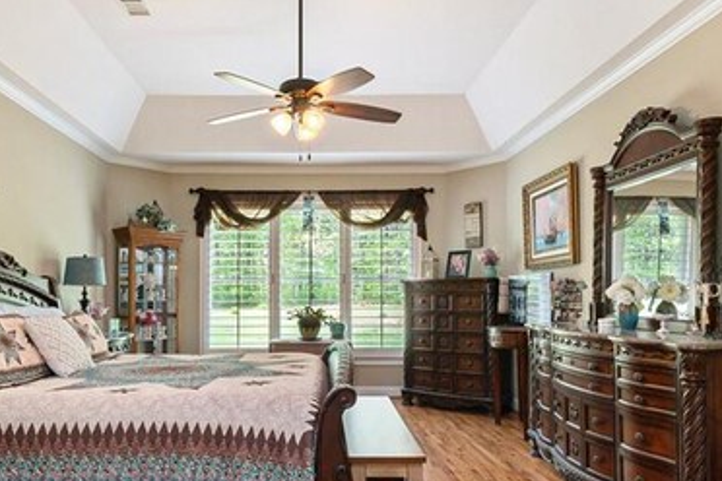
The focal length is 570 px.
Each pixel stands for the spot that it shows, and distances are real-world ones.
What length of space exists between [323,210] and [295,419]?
15.1 feet

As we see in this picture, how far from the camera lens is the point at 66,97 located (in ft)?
14.4

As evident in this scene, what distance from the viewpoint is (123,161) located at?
6.03m

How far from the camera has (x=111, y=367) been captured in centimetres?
338

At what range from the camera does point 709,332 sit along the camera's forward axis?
9.91 feet

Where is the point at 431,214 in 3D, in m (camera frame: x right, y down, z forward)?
(0.80, -0.29, 6.81)

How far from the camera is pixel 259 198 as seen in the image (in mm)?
6533

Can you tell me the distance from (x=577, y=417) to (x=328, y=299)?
11.9 ft

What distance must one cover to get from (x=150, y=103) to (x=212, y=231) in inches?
64.2

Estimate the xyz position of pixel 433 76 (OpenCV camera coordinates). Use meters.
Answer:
(0.64, -1.48, 5.44)

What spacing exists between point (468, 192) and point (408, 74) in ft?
6.08

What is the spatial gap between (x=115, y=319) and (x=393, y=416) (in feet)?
11.0

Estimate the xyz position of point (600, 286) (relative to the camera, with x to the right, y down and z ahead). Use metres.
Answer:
(1.65, 0.33, 4.13)

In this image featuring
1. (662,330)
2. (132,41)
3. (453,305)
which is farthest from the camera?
(453,305)

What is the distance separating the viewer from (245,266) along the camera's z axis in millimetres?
6587

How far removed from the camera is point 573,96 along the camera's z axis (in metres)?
4.73

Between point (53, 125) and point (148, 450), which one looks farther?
point (53, 125)

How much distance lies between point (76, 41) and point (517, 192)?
4.33 m

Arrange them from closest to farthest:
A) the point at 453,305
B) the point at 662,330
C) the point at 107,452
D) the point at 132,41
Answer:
the point at 107,452 → the point at 662,330 → the point at 132,41 → the point at 453,305

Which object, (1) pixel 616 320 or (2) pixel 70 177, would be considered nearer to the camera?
(1) pixel 616 320

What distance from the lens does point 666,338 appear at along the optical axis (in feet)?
9.57

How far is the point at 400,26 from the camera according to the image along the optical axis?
438 centimetres

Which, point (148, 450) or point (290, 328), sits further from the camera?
point (290, 328)
